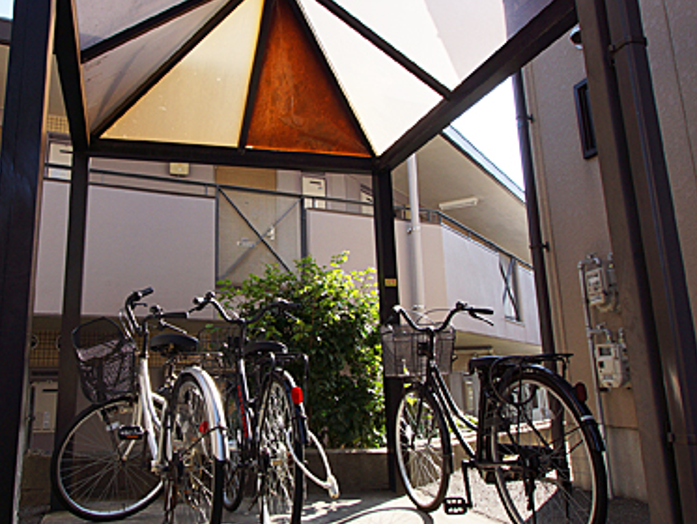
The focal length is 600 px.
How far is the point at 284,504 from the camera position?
256 centimetres

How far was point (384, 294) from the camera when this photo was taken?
14.1ft

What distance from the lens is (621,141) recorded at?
1807mm

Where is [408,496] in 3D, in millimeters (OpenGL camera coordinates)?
(345, -1459, -3852)

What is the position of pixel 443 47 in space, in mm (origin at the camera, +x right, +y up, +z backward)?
(508, 1199, -3434)

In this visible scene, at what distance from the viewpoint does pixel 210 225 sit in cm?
808

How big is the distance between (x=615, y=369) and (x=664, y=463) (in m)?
2.49

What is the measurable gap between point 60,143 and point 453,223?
6.84m

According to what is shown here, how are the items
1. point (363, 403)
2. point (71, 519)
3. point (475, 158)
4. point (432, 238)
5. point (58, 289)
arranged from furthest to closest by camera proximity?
1. point (475, 158)
2. point (432, 238)
3. point (58, 289)
4. point (363, 403)
5. point (71, 519)

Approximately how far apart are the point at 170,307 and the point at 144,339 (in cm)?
471

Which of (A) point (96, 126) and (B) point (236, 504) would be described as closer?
(B) point (236, 504)

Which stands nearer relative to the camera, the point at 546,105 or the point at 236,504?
the point at 236,504

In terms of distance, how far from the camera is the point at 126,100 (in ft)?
12.4

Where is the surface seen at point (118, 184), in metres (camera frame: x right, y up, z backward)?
(-3.32, 1.12, -8.23)

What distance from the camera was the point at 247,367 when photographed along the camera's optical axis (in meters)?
2.96

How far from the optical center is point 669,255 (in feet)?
5.61

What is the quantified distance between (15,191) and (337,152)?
9.95ft

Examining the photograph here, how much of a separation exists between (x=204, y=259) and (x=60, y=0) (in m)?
5.62

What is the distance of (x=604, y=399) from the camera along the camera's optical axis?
13.6 ft

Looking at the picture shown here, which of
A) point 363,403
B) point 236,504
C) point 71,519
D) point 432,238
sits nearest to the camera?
point 236,504

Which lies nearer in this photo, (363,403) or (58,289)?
(363,403)

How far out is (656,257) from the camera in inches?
67.3

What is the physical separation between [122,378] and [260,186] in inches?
300
